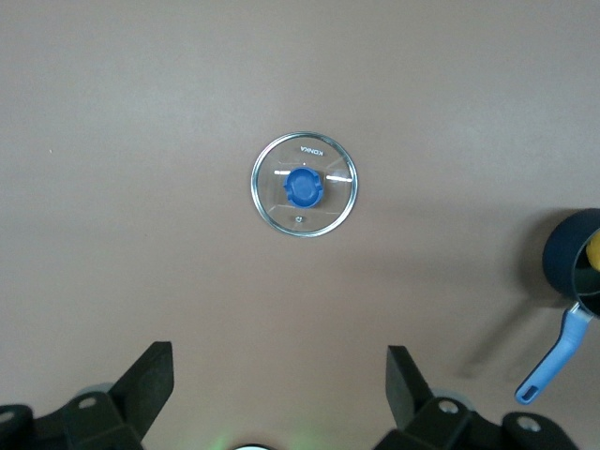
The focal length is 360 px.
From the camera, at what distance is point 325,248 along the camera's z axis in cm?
62.1

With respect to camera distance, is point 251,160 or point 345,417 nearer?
point 251,160

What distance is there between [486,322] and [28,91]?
2.831 feet

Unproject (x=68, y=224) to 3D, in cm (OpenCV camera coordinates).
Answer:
(-40.7, -0.8, 62.6)

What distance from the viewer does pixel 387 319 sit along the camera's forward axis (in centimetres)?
64.3

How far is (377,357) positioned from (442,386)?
13.7 cm

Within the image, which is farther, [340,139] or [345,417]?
[345,417]

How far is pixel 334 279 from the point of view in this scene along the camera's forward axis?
632 mm

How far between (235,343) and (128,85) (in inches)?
18.62

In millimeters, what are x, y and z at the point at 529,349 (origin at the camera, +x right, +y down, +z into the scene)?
(407, 216, 647)

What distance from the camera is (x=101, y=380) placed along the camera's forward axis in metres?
0.686

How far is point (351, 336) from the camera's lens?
0.652m

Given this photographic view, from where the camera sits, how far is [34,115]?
59.1 cm

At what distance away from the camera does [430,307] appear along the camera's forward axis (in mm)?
636

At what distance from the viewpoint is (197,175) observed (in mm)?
603

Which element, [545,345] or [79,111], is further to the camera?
[545,345]

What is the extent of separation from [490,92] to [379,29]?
0.655ft

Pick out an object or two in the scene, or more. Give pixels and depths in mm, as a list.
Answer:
- lid (305,185): 543 mm
